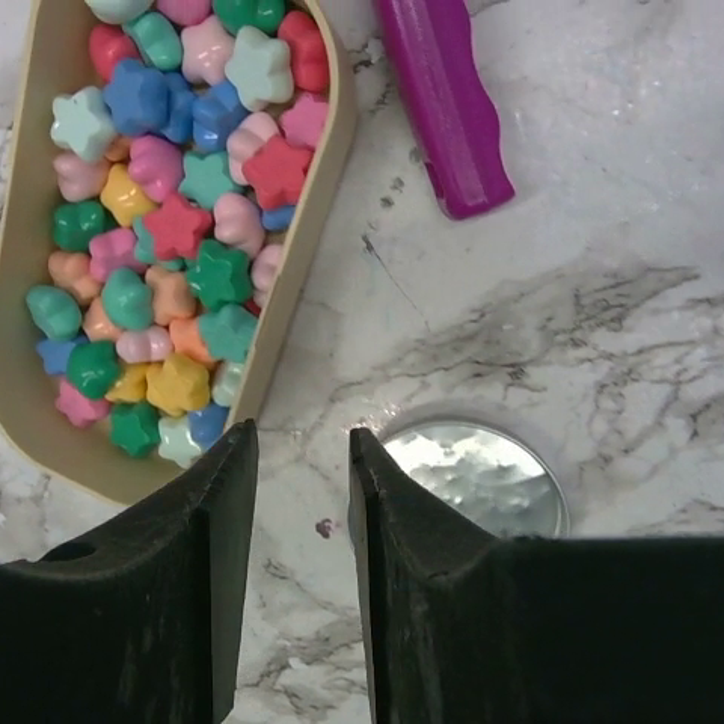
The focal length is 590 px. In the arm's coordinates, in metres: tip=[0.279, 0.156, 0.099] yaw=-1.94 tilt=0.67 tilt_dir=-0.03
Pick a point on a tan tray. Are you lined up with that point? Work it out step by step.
Tan tray: pixel (20, 395)
Spot straight below the gripper: (368, 364)
Gap right in the image: about -0.137 m
Gap up in the image: about -0.012 m
Image right, in the arm's axes = (cos(yaw), sin(yaw)) = (cos(-1.94), sin(-1.94)) = (-0.361, -0.933)
Image up, in the arm's axes = (-sin(yaw), cos(yaw)) = (0.933, -0.361)
Move = gap right * image right + gap up * image up = -0.137 * (-0.361, -0.933) + (-0.012) * (0.933, -0.361) = (0.038, 0.132) m
Target = tip + move = (0.279, 0.156) + (0.038, 0.132) = (0.317, 0.288) m
Distance to move = sqrt(0.038^2 + 0.132^2) = 0.137 m
Lined up (within 0.02 m)? 0.137 >= 0.02, so no
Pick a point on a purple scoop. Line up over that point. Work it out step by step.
Purple scoop: pixel (451, 112)
Spot straight below the gripper: (368, 364)
Gap right in the image: about 0.031 m
Gap up in the image: about 0.085 m
Image right, in the arm's axes = (cos(yaw), sin(yaw)) = (cos(-1.94), sin(-1.94)) = (-0.361, -0.933)
Image up, in the arm's axes = (-sin(yaw), cos(yaw)) = (0.933, -0.361)
Move = gap right * image right + gap up * image up = 0.031 * (-0.361, -0.933) + 0.085 * (0.933, -0.361) = (0.068, -0.060) m
Target = tip + move = (0.279, 0.156) + (0.068, -0.060) = (0.347, 0.096) m
Distance to move = sqrt(0.068^2 + (-0.060)^2) = 0.091 m
Lined up already (within 0.02 m)? 0.091 >= 0.02, so no
